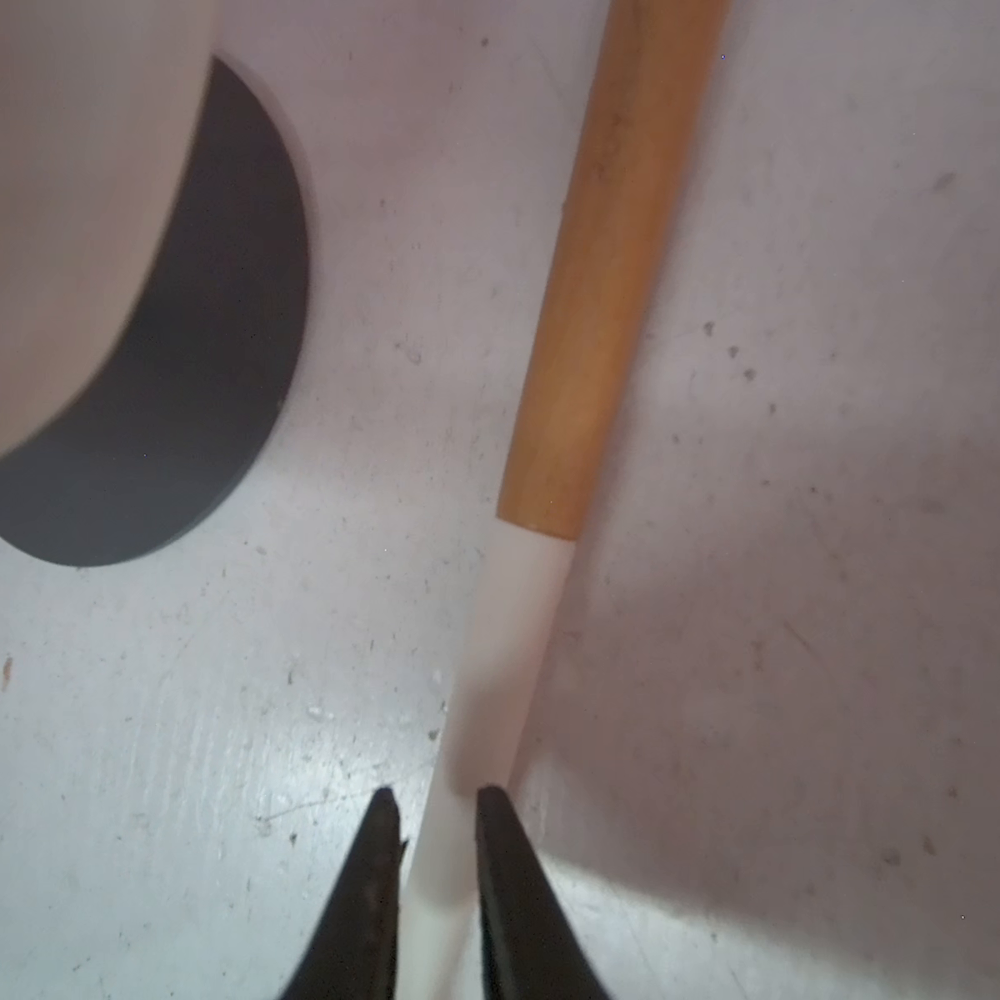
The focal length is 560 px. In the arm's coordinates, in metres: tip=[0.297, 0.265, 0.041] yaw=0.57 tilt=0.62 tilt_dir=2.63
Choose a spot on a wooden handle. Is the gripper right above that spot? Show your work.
Wooden handle: pixel (660, 36)
Going straight down, the gripper lands at: (470, 773)
Error right in the picture ≈ 0.037 m
Error up in the picture ≈ 0.127 m
Picture right, in the arm's axes = (cos(yaw), sin(yaw)) = (cos(0.57), sin(0.57)) = (0.842, 0.540)
Picture up, in the arm's axes = (-sin(yaw), cos(yaw)) = (-0.540, 0.842)
Move = error right × picture right + error up × picture up = 0.037 × (0.842, 0.540) + 0.127 × (-0.540, 0.842) = (-0.037, 0.127) m
New position = tip + move = (0.297, 0.265) + (-0.037, 0.127) = (0.260, 0.392) m
Length of the move = √((-0.037)² + 0.127²) = 0.132 m
Lined up (within 0.02 m)? 0.132 ≥ 0.02, so no
